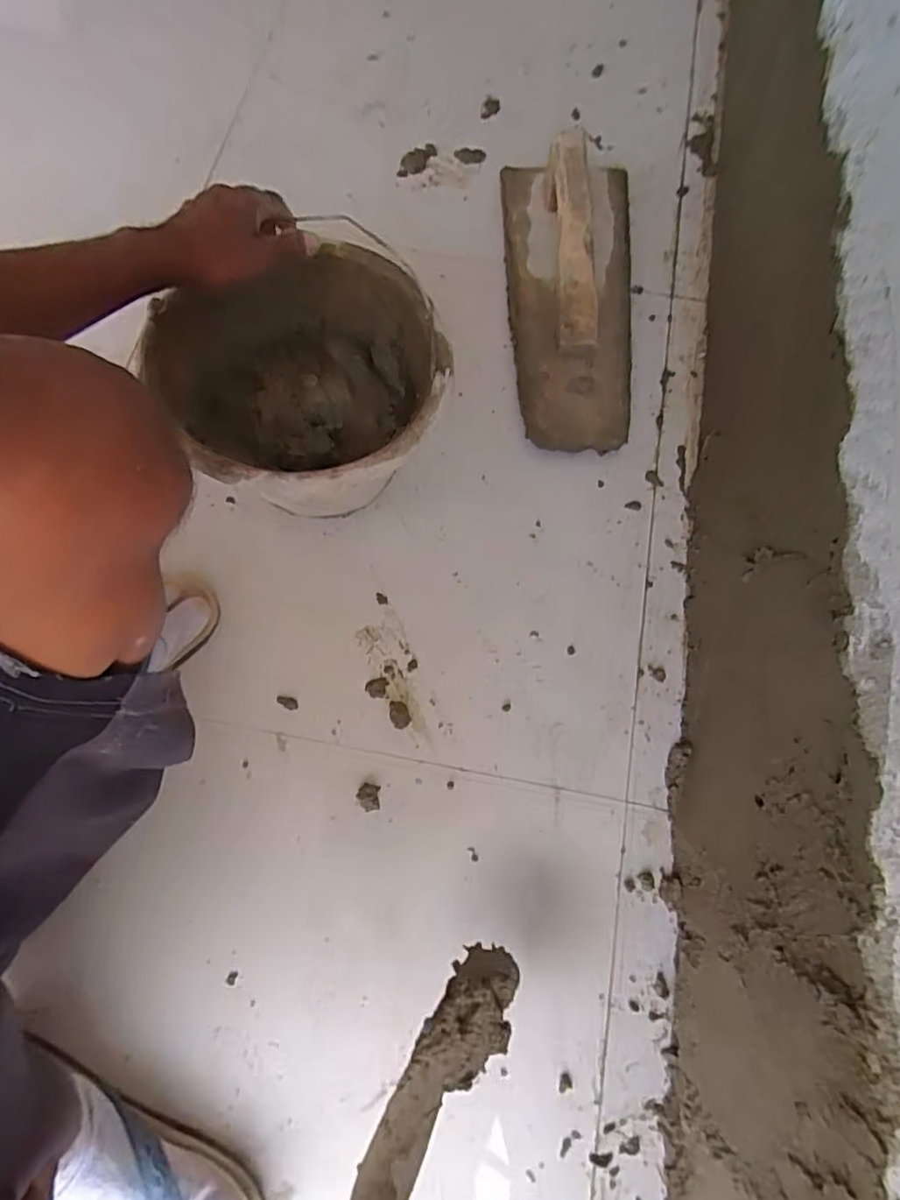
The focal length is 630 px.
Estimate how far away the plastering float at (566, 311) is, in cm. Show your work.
Edge pixels: (564, 132), (576, 453)
Physical size ≈ 36.2 cm
Size in the image = √((576 − 564)² + (453 − 132)²) = 321 px
Depth = focal length × physical size ÷ size in the image = 630 × 36.2 ÷ 321 = 71.0 cm
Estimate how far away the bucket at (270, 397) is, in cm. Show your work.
Edge pixels: (137, 371), (452, 371)
Physical size ≈ 29.7 cm
Size in the image = 452 − 137 = 315 px
Depth = focal length × physical size ÷ size in the image = 630 × 29.7 ÷ 315 = 59.4 cm
